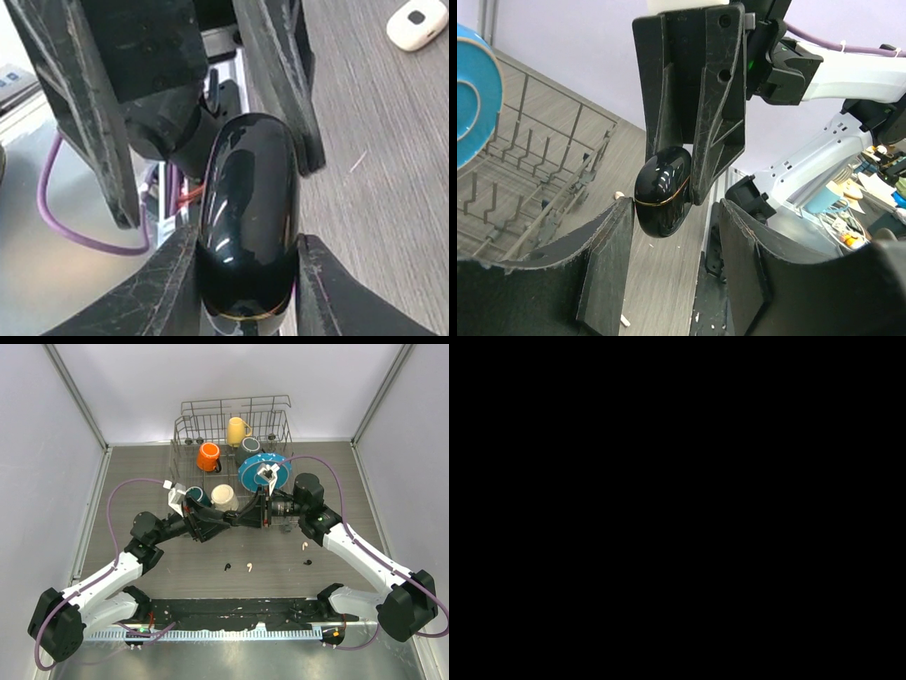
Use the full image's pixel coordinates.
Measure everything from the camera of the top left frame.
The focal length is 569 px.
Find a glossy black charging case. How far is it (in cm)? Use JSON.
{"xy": [247, 206], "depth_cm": 12.2}
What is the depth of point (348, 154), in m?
0.503
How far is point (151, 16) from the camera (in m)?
0.199
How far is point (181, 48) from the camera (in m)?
0.208
